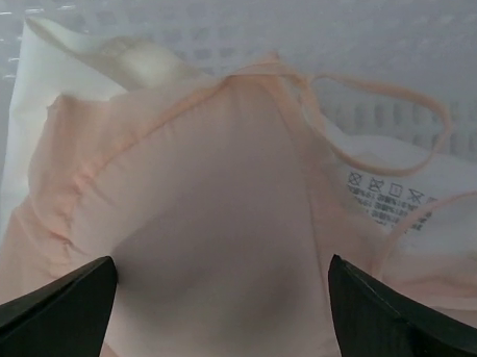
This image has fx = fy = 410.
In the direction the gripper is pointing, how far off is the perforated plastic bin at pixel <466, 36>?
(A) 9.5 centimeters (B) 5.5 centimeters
(A) 9.5 centimeters

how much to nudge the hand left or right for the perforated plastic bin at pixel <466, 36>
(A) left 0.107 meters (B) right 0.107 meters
(B) right 0.107 meters

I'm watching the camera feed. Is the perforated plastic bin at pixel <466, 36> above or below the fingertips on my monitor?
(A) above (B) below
(A) above

